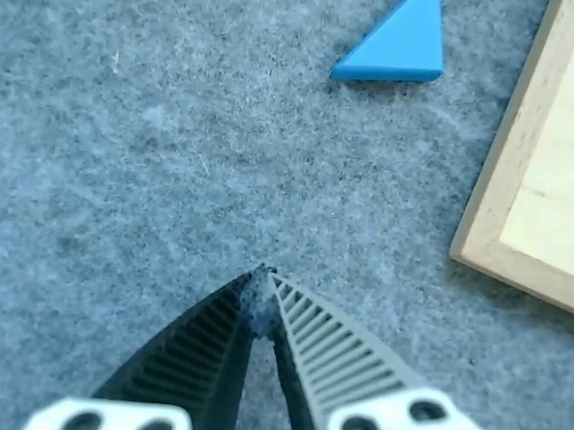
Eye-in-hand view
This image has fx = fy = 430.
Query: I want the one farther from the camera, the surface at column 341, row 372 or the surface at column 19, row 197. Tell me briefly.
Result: The surface at column 19, row 197 is the farther one.
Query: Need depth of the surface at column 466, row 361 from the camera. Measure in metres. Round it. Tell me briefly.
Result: Its depth is about 0.13 metres.
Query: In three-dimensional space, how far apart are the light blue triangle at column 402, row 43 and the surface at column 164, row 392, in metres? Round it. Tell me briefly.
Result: ~0.11 metres
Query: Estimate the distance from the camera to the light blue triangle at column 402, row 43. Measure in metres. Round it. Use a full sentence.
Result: The light blue triangle at column 402, row 43 sits about 0.13 metres away.
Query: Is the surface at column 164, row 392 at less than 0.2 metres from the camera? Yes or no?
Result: Yes.
